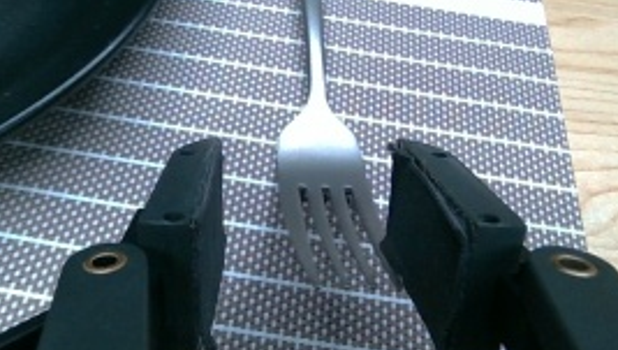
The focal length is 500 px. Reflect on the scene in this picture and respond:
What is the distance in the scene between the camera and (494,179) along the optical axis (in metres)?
0.144

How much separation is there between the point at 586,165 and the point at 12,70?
160mm

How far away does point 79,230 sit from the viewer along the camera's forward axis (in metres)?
0.119

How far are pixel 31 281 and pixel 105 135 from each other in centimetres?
4.2

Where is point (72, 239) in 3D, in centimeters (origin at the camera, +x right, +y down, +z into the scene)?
(-5.7, 1.6, 11.7)

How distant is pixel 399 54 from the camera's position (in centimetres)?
16.1

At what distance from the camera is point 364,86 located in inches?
6.00

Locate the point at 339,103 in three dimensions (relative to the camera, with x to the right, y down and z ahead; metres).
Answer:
(0.009, -0.021, 0.148)

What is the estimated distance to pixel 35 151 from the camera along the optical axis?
0.126 metres

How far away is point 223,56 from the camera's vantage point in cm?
15.0

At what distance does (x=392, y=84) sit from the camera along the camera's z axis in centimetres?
15.5

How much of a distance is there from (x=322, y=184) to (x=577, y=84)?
3.66 inches

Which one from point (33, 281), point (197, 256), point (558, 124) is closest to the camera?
point (197, 256)

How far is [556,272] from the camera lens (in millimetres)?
70

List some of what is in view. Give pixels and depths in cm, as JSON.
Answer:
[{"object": "fork", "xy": [320, 175], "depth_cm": 13.4}]

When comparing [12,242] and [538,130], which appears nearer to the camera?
[12,242]

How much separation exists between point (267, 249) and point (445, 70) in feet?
0.268

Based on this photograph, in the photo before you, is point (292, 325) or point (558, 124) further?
point (558, 124)
